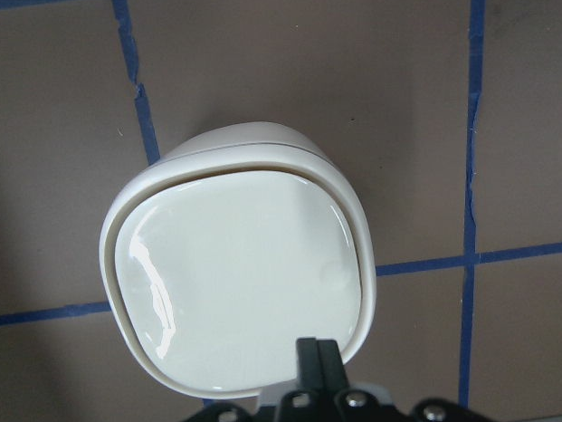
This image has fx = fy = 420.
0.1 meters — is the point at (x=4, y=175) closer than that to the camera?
No
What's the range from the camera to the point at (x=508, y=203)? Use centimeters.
33.0 centimeters
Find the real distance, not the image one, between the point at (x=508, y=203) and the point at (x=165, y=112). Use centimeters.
27.3 centimeters
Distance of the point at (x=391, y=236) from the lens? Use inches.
13.3 inches
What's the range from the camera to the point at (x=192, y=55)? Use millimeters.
288 millimeters
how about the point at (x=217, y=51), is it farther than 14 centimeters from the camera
Yes
